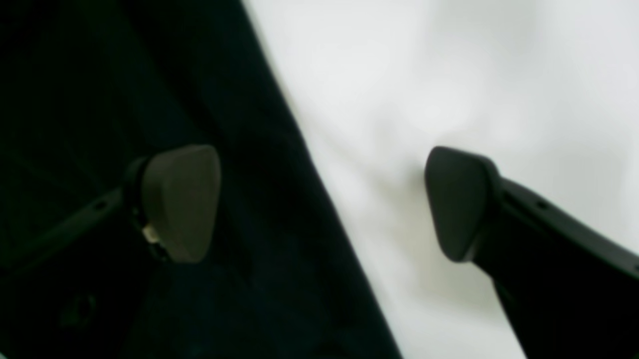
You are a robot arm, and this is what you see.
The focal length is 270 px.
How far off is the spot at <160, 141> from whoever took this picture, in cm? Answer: 13.9
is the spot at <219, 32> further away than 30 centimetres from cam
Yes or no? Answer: no
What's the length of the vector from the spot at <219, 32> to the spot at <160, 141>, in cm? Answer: 6.2
